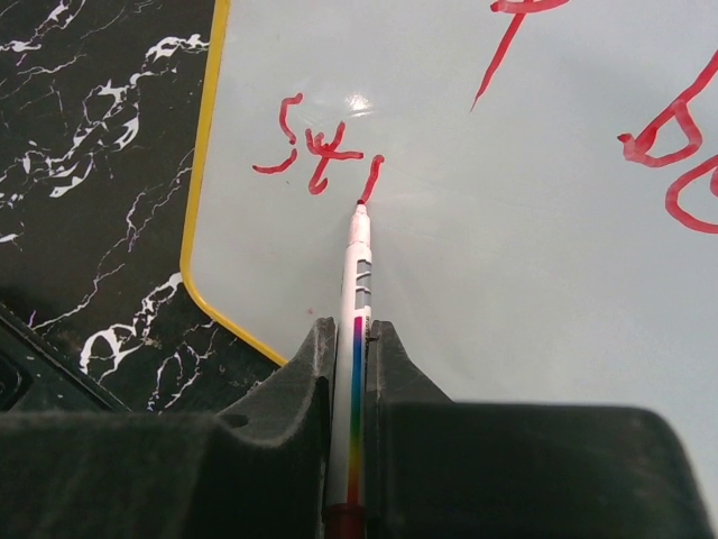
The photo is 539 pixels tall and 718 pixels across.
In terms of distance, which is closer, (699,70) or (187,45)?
(699,70)

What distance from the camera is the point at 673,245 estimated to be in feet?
0.495

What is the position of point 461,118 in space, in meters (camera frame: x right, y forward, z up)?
(0.036, 0.167, 0.052)

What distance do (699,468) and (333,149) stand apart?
0.620 ft

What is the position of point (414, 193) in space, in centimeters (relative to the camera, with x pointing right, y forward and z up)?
(2.2, 18.8, 2.9)

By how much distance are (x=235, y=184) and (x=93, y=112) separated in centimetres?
19.3

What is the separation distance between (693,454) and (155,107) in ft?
1.231

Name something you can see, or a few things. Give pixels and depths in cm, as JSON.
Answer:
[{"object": "white marker", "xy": [358, 270], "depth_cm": 16.0}]

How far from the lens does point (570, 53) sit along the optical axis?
144mm

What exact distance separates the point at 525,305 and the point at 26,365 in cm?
28.9

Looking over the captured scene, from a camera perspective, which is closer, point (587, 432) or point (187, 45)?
point (587, 432)

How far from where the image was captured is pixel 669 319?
0.161 m

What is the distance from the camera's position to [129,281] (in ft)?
1.029

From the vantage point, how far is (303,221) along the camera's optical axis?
0.721 feet

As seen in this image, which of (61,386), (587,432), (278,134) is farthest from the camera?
(61,386)

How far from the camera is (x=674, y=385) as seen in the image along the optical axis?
16.9 centimetres

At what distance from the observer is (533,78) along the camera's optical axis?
15.1 centimetres

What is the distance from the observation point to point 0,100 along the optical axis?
358 mm
